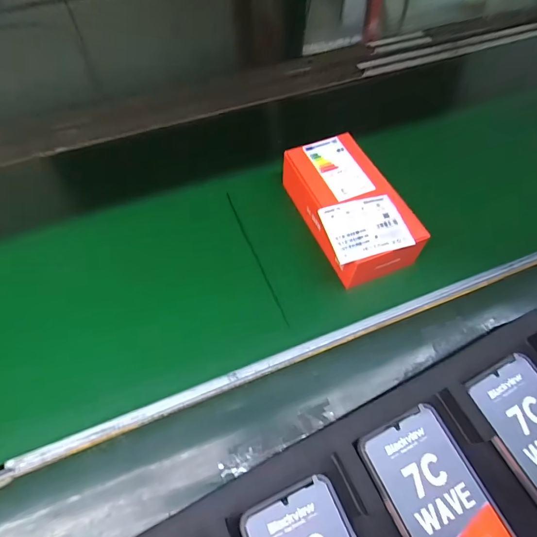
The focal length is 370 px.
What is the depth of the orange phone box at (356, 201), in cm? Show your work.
Edge pixels: (312, 143), (392, 273)
Actual size ≈ 18.5 cm
Apparent size = √((392 − 312)² + (273 − 143)²) = 153 px
Distance = focal length × actual size ÷ apparent size = 370 × 18.5 ÷ 153 = 44.7 cm
